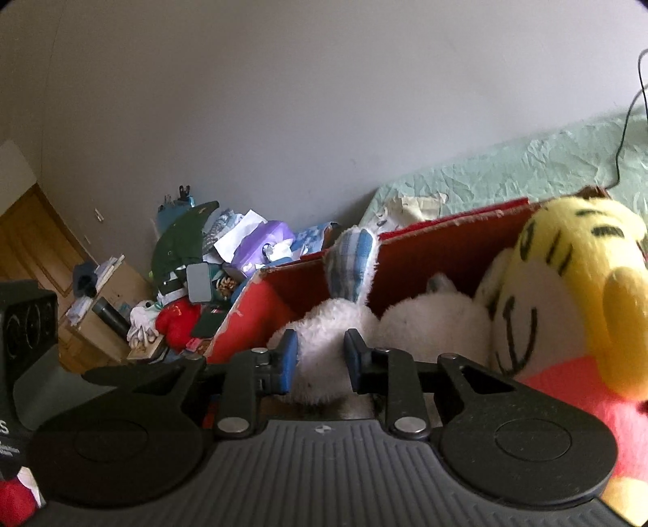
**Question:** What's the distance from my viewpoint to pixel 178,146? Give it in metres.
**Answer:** 0.772 metres

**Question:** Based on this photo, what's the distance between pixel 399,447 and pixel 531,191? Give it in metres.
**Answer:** 0.418 metres

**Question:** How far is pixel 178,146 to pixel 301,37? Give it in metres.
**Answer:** 0.501 metres

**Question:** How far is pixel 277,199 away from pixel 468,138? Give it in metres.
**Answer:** 0.496 metres

